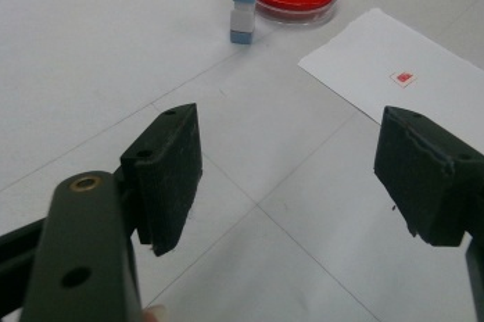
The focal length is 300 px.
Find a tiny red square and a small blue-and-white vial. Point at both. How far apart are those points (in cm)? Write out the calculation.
Tiny red square: at (404, 77), depth ~ 21.4 cm
Small blue-and-white vial: at (243, 17), depth ~ 20.3 cm
Difference across the image ~ 12.0 cm
Depth difference = 21.4 - 20.3 = 1.1 cm
Distance = sqrt(difference across the image**2 + depth difference**2) = sqrt(12.0**2 + 1.1**2) = 12.1 cm
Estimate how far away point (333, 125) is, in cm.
18.5
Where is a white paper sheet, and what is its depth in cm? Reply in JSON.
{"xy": [433, 93], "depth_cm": 20.8}
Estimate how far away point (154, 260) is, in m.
0.134
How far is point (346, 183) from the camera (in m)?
0.164
